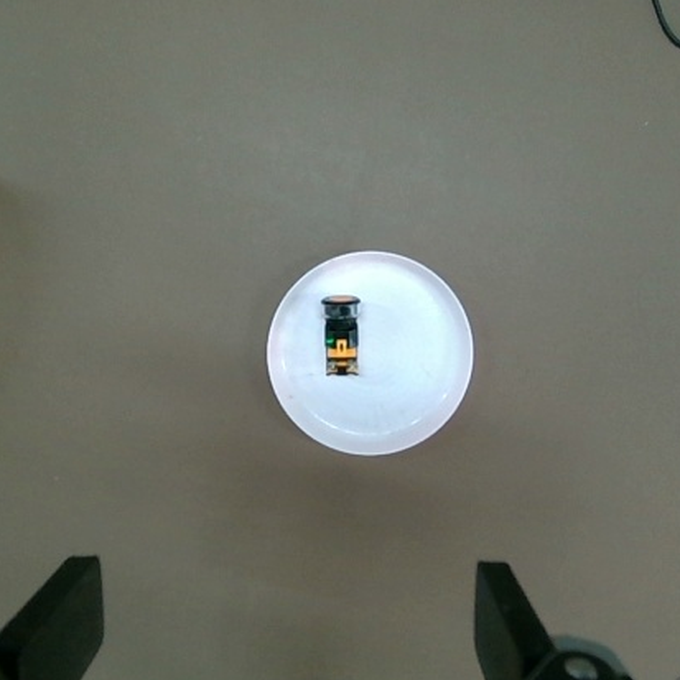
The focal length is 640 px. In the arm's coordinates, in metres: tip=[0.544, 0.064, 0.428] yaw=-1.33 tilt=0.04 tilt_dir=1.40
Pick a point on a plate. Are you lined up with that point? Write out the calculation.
Plate: pixel (407, 387)
Where the gripper would land: (336, 364)
Gap right in the image ≈ 0.065 m
Gap up in the image ≈ -0.024 m
Image right, in the arm's axes = (cos(yaw), sin(yaw)) = (cos(-1.33), sin(-1.33)) = (0.238, -0.971)
Image up, in the arm's axes = (-sin(yaw), cos(yaw)) = (0.971, 0.238)
Move = gap right × image right + gap up × image up = 0.065 × (0.238, -0.971) + (-0.024) × (0.971, 0.238) = (-0.008, -0.069) m
Target = tip + move = (0.544, 0.064) + (-0.008, -0.069) = (0.536, -0.005) m
Distance to move = √((-0.008)² + (-0.069)²) = 0.069 m
Lined up (within 0.02 m)? 0.069 ≥ 0.02, so no
